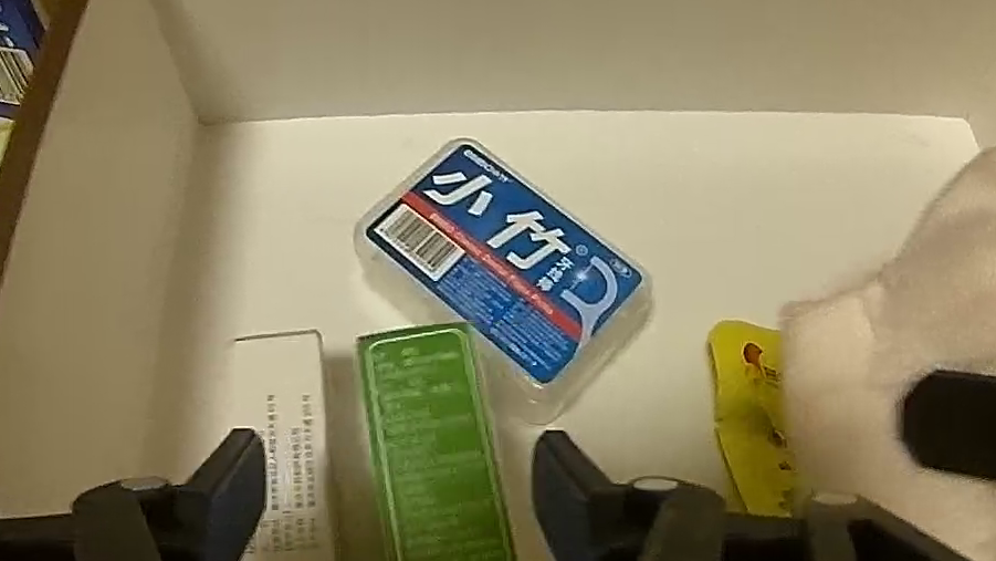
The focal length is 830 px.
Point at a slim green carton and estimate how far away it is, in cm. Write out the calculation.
Pixel: (440, 487)
Opposite edges: (377, 514), (502, 492)
Apparent span = sqrt((502 - 377)^2 + (514 - 492)^2) = 127 px
True span ≈ 3.0 cm
Distance = focal length * true span / apparent span = 830 * 3.0 / 127 = 19.6 cm
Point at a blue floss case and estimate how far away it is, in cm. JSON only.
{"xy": [501, 271], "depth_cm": 24.6}
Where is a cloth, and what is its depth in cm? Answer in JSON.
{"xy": [965, 343], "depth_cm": 12.7}
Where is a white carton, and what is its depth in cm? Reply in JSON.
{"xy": [285, 432], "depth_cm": 21.6}
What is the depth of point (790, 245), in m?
0.282
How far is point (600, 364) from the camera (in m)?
0.259
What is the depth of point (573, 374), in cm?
23.8
